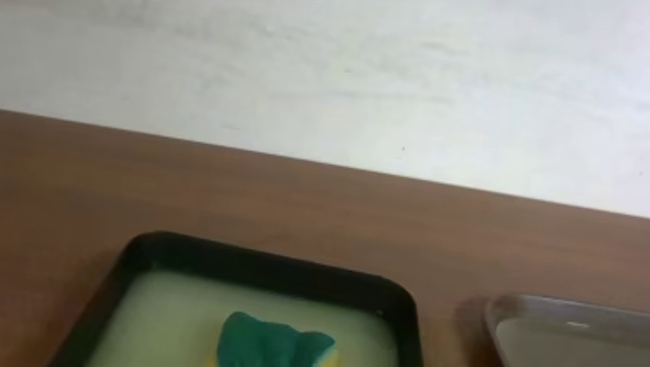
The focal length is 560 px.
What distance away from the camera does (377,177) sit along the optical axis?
25.35 inches

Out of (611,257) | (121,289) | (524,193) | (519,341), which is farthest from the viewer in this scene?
(524,193)

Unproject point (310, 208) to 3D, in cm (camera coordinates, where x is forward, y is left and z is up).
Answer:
(54.1, 1.5, -2.5)

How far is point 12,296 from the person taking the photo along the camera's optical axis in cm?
33.9

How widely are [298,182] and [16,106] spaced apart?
13.64 inches

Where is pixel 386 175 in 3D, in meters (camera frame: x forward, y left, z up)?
(0.648, -0.068, 0.008)

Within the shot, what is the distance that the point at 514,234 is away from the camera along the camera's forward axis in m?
0.58

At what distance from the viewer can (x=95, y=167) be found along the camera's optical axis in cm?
53.1

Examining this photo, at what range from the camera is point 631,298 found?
511 mm

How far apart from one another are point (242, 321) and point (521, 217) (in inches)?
15.15

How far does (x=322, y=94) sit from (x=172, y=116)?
172 mm

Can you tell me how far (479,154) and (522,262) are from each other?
0.520 feet

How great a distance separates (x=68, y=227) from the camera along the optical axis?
1.401 feet

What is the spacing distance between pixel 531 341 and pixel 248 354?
22.3 centimetres

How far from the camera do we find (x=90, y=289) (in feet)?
1.18

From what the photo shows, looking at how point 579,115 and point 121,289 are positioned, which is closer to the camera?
point 121,289

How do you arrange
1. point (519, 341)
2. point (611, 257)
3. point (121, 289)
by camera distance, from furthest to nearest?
1. point (611, 257)
2. point (519, 341)
3. point (121, 289)

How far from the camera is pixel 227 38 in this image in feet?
1.96

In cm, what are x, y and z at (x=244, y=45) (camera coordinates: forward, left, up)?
(60.1, 8.6, 14.5)

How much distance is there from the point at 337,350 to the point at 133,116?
40.3 centimetres

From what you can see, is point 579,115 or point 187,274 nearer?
point 187,274

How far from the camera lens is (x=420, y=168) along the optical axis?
656mm

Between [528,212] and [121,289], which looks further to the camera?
[528,212]
